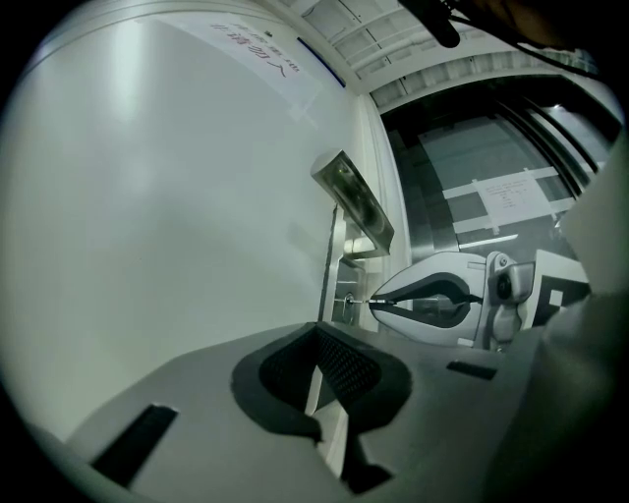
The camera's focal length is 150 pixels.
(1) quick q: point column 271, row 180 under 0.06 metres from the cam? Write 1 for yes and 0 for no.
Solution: 0
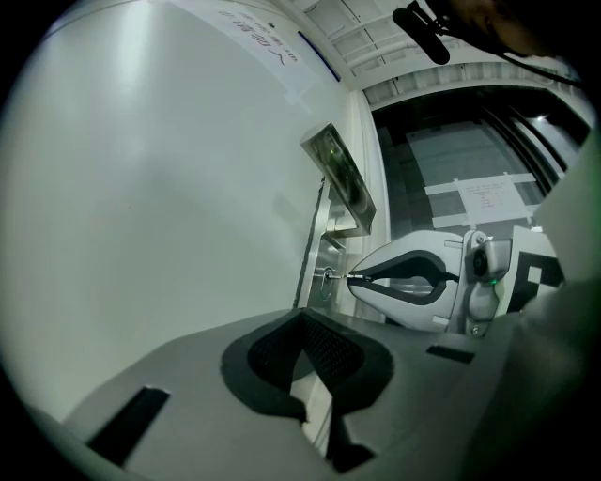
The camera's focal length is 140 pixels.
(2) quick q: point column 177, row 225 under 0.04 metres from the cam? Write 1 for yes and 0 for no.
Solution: 0
